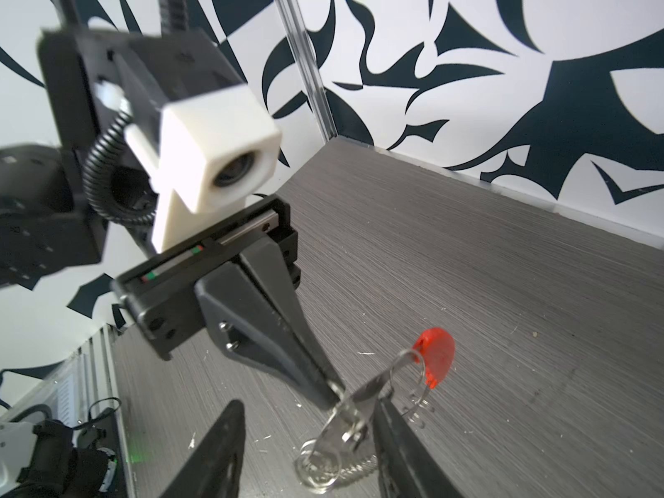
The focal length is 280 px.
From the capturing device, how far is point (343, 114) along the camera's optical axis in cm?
71.4

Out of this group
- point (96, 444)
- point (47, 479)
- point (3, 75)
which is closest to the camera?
point (47, 479)

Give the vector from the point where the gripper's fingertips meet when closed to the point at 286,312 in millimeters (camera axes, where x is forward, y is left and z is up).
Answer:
(40, 14, 22)

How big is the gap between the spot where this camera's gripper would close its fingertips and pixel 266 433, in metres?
0.354

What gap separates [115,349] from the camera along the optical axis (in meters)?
0.562

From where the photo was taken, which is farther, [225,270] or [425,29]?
[425,29]

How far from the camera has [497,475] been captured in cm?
29.5

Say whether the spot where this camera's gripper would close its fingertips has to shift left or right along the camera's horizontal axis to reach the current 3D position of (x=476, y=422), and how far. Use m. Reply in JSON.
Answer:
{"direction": "right", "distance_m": 0.169}

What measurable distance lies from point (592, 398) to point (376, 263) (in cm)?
28.9

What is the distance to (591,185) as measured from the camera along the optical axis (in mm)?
418

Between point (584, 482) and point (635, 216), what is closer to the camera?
point (584, 482)

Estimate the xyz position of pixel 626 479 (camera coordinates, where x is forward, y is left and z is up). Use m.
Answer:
(0.272, -0.265, -0.194)

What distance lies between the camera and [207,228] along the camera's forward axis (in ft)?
0.485

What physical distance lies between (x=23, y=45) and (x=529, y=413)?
0.807 m

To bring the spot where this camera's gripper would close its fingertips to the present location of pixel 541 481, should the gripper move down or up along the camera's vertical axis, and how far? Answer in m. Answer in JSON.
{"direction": "down", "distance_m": 0.159}

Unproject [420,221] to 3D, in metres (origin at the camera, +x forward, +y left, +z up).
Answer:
(0.505, -0.153, 0.045)

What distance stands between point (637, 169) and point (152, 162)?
51.9 centimetres

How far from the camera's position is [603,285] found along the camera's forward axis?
367 millimetres

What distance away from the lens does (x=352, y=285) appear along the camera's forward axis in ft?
1.551

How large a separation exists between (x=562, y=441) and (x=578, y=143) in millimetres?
341

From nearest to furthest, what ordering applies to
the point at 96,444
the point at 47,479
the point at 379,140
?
the point at 47,479, the point at 96,444, the point at 379,140

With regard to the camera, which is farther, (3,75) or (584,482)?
(3,75)

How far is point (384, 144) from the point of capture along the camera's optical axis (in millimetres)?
677

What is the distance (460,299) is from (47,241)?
0.439 m

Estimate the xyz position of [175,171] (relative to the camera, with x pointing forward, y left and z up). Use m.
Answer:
(0.084, 0.049, 0.023)

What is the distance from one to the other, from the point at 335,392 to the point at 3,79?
0.624 m

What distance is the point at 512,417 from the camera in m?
0.318
